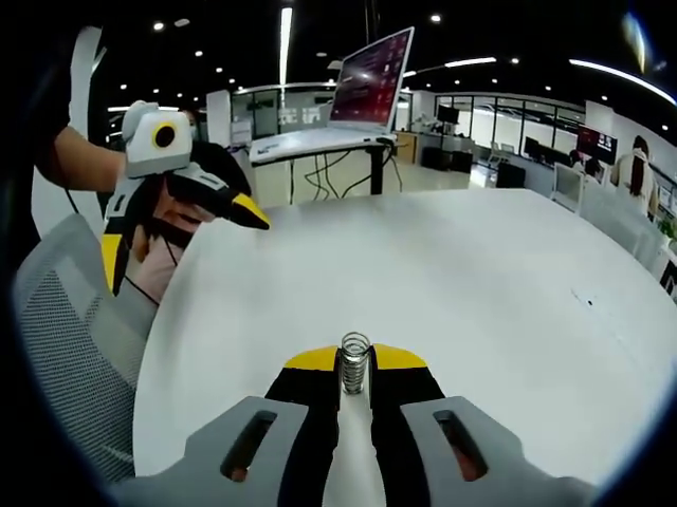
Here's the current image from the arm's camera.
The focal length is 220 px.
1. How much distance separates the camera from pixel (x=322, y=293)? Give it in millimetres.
250 mm
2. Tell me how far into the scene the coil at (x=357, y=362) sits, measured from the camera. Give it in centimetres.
11.6 cm
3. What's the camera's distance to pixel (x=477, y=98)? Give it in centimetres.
410.0 cm
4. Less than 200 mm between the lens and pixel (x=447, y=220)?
no
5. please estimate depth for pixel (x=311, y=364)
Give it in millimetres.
86 mm
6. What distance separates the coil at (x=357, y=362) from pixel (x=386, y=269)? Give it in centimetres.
18.1 cm
